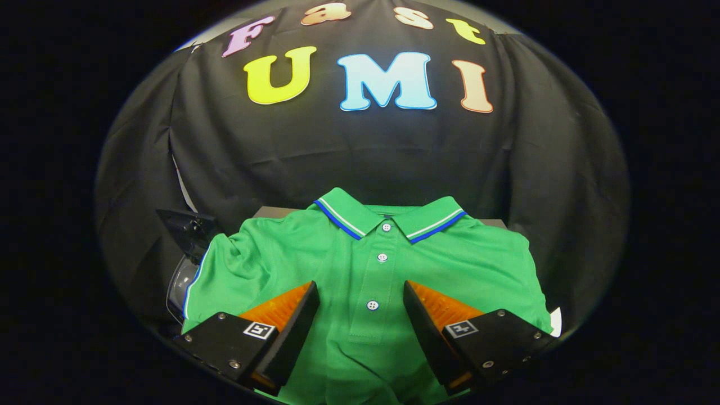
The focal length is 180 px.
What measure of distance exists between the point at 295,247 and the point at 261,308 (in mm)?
98

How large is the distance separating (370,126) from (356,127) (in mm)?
52

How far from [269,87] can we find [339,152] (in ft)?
1.47

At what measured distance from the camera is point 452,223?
0.18 meters

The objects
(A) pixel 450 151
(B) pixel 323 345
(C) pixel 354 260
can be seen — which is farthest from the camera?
(A) pixel 450 151

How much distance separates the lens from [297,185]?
73.0 centimetres

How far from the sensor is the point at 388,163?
2.238 ft

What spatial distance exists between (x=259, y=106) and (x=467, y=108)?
31.49 inches

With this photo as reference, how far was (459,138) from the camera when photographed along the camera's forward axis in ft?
1.92

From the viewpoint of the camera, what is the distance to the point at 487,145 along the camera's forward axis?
0.58m

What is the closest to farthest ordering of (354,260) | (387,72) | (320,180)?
(354,260) → (387,72) → (320,180)

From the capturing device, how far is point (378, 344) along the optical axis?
3.81 inches

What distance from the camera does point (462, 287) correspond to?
0.421ft

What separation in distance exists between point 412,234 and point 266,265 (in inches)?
6.02

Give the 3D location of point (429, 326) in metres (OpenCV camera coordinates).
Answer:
(0.035, 0.073, 0.077)

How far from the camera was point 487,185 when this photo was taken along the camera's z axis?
68.1 centimetres

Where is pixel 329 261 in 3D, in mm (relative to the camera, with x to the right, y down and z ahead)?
(-34, 56, 165)

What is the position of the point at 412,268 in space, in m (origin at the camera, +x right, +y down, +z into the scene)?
(0.041, 0.060, 0.153)

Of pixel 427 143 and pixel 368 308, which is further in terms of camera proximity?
pixel 427 143

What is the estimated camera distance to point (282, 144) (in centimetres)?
63.1

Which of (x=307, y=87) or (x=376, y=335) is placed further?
(x=307, y=87)

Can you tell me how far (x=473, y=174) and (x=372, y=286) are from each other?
73.3 centimetres

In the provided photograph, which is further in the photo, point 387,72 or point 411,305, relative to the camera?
point 387,72
